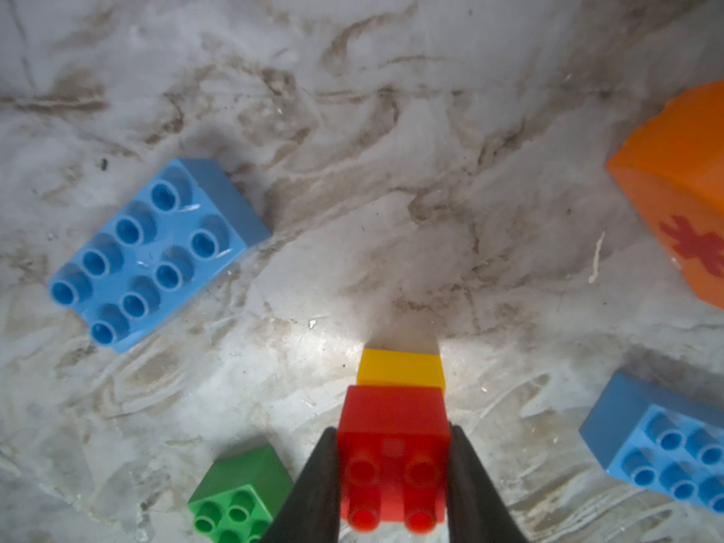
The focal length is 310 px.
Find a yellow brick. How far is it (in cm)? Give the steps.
Pixel: (402, 369)
Opposite edges: (359, 365), (443, 375)
Apparent size = sqrt((443 - 359)^2 + (375 - 365)^2) = 85 px
Physical size ≈ 3.1 cm
Distance = focal length * physical size / apparent size = 310 * 3.1 / 85 = 11.3 cm
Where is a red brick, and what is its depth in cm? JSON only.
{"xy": [392, 451], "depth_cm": 8.3}
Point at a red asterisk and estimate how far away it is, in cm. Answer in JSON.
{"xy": [702, 246], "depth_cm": 9.1}
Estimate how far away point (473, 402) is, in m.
0.131
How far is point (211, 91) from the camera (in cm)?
10.1
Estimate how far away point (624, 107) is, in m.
0.099
